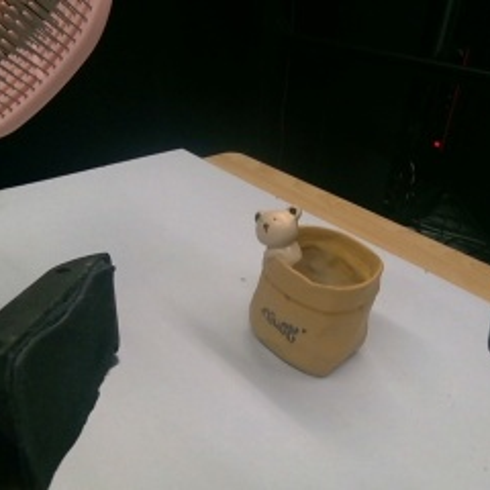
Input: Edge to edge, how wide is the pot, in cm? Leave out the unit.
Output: 7.4
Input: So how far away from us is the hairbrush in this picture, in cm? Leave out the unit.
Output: 21.6
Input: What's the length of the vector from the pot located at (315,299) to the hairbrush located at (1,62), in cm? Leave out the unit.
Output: 20.8
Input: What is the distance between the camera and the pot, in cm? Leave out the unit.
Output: 26.7
